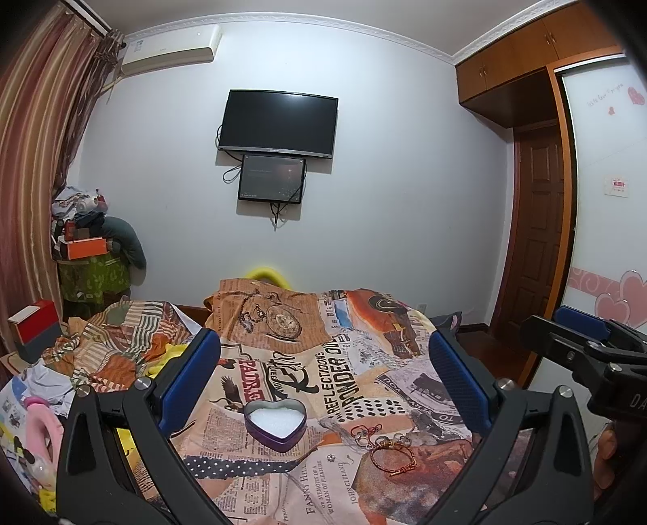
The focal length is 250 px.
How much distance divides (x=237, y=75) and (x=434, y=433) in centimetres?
203.6

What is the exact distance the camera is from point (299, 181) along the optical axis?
147.6 cm

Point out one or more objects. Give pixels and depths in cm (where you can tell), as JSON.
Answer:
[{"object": "gold bracelet", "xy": [393, 459]}, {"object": "red box", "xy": [34, 329]}, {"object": "tiny stud", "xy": [332, 457], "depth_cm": 24.9}, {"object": "wardrobe door", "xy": [607, 202]}, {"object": "bed", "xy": [364, 364], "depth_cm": 52.5}, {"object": "purple heart-shaped tin", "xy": [276, 423], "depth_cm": 31.8}]

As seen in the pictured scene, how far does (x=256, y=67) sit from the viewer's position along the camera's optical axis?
4.339 feet

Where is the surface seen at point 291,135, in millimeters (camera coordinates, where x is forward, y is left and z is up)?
(1411, 207, 788)

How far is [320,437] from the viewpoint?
0.296 m

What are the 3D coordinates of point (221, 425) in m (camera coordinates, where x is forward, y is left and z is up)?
(0.307, 0.163, -0.262)

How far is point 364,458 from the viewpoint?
9.73 inches

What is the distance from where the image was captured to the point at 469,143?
1694mm

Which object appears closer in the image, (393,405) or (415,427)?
(415,427)

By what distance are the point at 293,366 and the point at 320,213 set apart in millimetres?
1221

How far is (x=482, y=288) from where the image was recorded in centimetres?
199.7

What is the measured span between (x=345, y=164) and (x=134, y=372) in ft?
5.286

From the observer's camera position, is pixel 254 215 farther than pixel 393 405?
Yes

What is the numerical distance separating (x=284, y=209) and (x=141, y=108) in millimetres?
1440

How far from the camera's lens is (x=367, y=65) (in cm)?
143.7

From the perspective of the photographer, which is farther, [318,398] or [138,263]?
[138,263]

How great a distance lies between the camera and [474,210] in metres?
1.816
